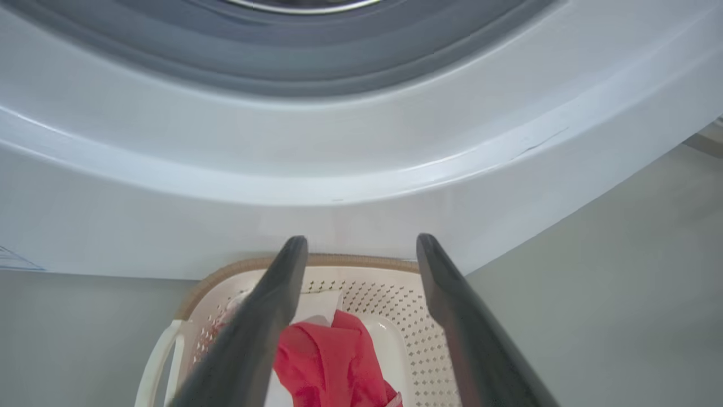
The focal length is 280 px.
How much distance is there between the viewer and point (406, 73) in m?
0.16

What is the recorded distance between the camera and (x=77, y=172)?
0.17 m

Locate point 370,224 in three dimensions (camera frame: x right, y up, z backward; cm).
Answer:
(0.6, -0.6, -25.8)

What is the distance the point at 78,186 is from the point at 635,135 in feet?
1.29

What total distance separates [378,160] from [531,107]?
109 millimetres

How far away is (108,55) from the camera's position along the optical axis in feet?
0.43

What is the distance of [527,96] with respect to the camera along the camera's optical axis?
0.17 metres

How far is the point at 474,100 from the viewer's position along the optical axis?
174mm

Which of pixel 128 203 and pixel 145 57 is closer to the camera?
pixel 145 57

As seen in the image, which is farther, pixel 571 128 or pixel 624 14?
pixel 571 128

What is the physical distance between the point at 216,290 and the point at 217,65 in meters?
0.21

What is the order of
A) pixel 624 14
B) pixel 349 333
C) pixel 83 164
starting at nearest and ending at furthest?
pixel 624 14, pixel 83 164, pixel 349 333

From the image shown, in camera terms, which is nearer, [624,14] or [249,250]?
[624,14]

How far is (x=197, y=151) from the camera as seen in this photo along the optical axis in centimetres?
19.1

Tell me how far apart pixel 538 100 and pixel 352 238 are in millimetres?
189

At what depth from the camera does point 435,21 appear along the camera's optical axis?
0.512 ft

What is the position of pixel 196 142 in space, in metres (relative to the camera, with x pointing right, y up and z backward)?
(-0.115, 0.052, -0.185)

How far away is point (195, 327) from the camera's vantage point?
0.26 m

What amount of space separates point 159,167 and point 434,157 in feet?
0.67

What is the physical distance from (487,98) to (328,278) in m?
0.25

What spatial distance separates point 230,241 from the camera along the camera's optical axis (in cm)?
26.7

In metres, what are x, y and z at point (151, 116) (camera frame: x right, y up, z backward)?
(-0.133, 0.064, -0.166)

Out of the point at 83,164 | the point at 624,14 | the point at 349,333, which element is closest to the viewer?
the point at 624,14
